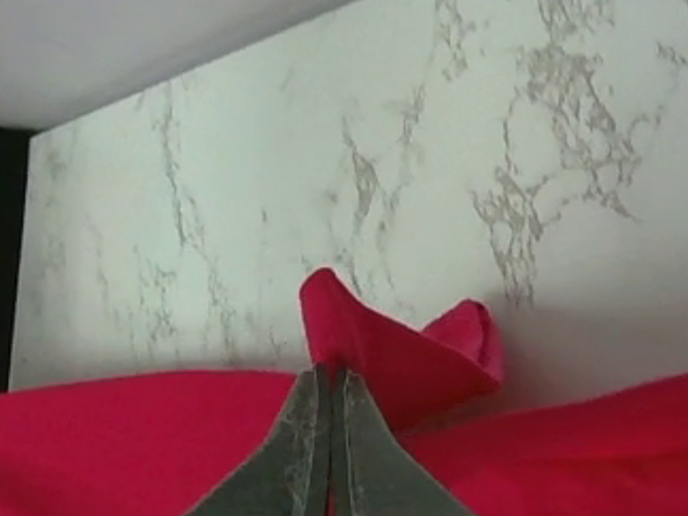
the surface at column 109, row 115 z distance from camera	54.9 cm
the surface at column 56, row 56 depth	49.4 cm
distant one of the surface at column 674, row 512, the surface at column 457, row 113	The surface at column 457, row 113
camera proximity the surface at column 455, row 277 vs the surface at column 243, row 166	The surface at column 455, row 277
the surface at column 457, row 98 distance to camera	32.1 cm
